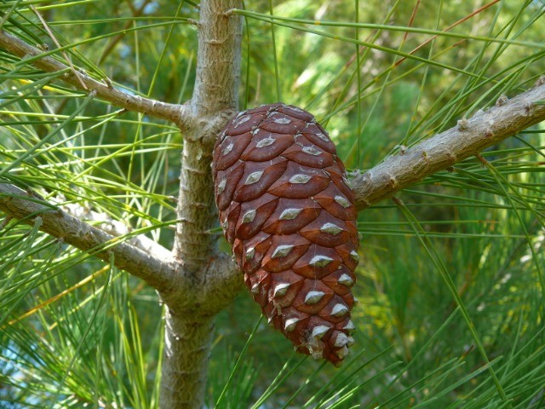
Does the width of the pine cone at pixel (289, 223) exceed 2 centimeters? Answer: yep
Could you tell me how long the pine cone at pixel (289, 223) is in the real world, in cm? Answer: 10.5 centimeters
